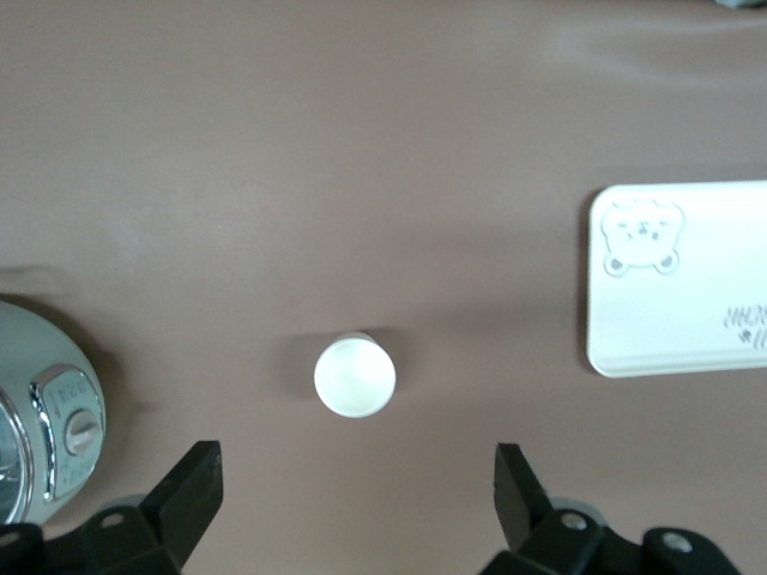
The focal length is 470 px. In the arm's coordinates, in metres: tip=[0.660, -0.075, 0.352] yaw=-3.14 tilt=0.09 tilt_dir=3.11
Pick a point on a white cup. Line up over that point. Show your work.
White cup: at (355, 376)
Where the gripper would land: (350, 319)
Gap right in the picture ≈ 0.003 m
Gap up in the picture ≈ -0.044 m
Picture right, in the arm's axes = (cos(yaw), sin(yaw)) = (cos(-3.14), sin(-3.14)) = (-1.000, -0.002)
Picture up, in the arm's axes = (-sin(yaw), cos(yaw)) = (0.002, -1.000)
Move = gap right * picture right + gap up * picture up = 0.003 * (-1.000, -0.002) + (-0.044) * (0.002, -1.000) = (-0.003, 0.044) m
Goal = tip + move = (0.660, -0.075) + (-0.003, 0.044) = (0.657, -0.031) m
Distance to move = sqrt((-0.003)^2 + 0.044^2) = 0.044 m
Lined up already (within 0.02 m)? 0.044 >= 0.02, so no
